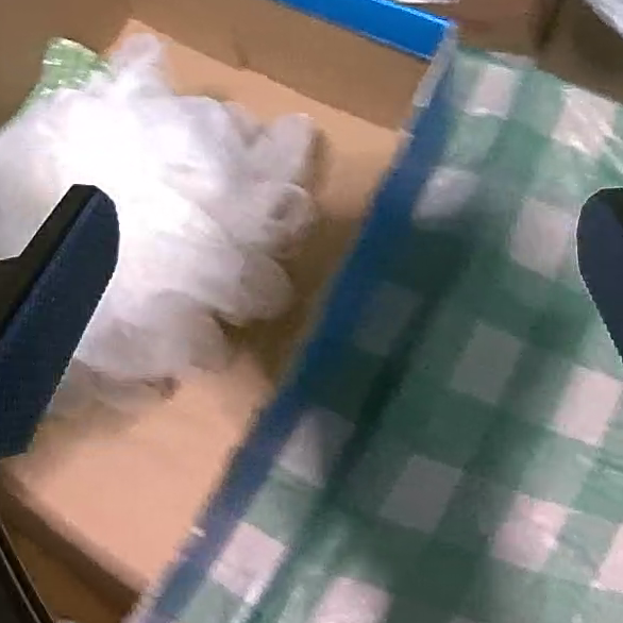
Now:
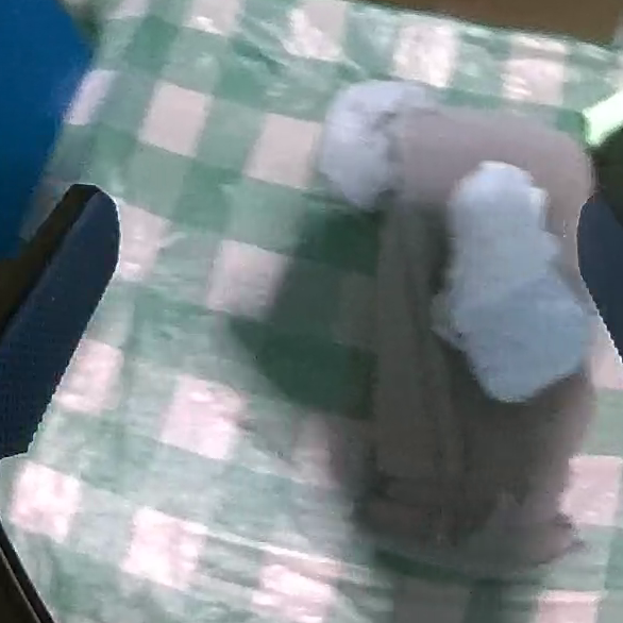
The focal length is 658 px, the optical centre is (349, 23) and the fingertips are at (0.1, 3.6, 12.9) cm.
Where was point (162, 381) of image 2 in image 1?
[502, 501]
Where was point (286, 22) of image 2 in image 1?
out of view
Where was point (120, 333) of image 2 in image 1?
[468, 454]
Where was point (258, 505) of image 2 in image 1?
[559, 609]
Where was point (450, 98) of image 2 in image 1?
out of view
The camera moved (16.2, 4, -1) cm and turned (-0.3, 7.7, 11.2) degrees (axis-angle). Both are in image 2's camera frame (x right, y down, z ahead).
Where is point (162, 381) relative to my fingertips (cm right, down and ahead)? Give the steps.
In image 1: (502, 501)
Lens distortion: too large to triangulate
Depth by eye ≈ 26.0 cm
Right of the camera ≈ -8.6 cm
Down from the camera ≈ 16.3 cm
Offset = (right, down, depth) − fingertips = (-8.6, 16.3, 26.0) − (0.1, 3.6, 12.9) = (-8.7, 12.7, 13.1) cm
Between the fingers? no
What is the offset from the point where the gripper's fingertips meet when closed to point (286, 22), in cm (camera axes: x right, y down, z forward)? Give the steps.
In image 1: out of view, so can't triangulate
Depth by eye ≈ 35.3 cm
Right of the camera = (x − centre x) × depth ÷ focal length = (286 − 349) × 35.3 ÷ 658 = -3.4 cm
Down from the camera = (y − centre y) × depth ÷ focal length = (22 − 23) × 35.3 ÷ 658 = -0.1 cm
Offset = (right, down, depth) − fingertips = (-3.4, -0.1, 35.3) − (0.1, 3.6, 12.9) = (-3.5, -3.7, 22.4) cm
Between the fingers? no
